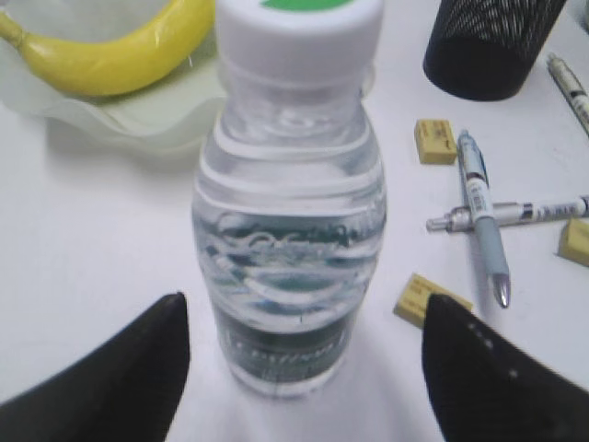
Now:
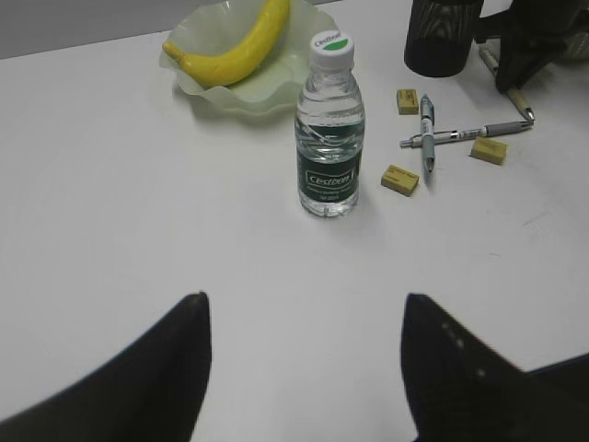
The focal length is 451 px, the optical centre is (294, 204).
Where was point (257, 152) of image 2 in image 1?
[154, 229]
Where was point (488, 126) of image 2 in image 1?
[586, 198]
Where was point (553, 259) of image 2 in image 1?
out of view
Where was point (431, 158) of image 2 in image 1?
[502, 277]
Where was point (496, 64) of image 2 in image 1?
[576, 87]
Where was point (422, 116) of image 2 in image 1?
[468, 173]
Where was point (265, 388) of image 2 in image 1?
out of view
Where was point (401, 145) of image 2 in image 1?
[429, 228]
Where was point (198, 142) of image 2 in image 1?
[42, 202]
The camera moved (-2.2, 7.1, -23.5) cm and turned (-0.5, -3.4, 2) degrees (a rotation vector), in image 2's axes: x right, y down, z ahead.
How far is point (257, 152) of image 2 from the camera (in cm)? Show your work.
In image 1: (154, 229)
Lens distortion: small
Corrected for the turn = (154, 229) rotated by (0.5, 3.4, -2) degrees = (184, 229)
Disparity in y = 229 − 152 = 77 px
Pixels from centre = 229 − 204 = 25 px
Depth = (focal length × move down − pixels from centre × move ahead) ÷ disparity = (451 × 7.1 − 25 × (-23.5)) ÷ 77 = (3202.1 − (-587.5)) ÷ 77 = 3789.6 ÷ 77 = 49.2 cm
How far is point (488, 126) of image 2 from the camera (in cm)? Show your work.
In image 1: (586, 198)
Lens distortion: small
Corrected for the turn = (586, 198) rotated by (0.5, 3.4, -2) degrees = (625, 183)
Disparity in x = 625 − 488 = 137 px
Pixels from centre = 625 − 294 = 331 px
Depth = (focal length × move right − pixels from centre × move ahead) ÷ disparity = (451 × (-2.2) − 331 × (-23.5)) ÷ 137 = (-992.2 − (-7778.5)) ÷ 137 = 6786.3 ÷ 137 = 49.5 cm
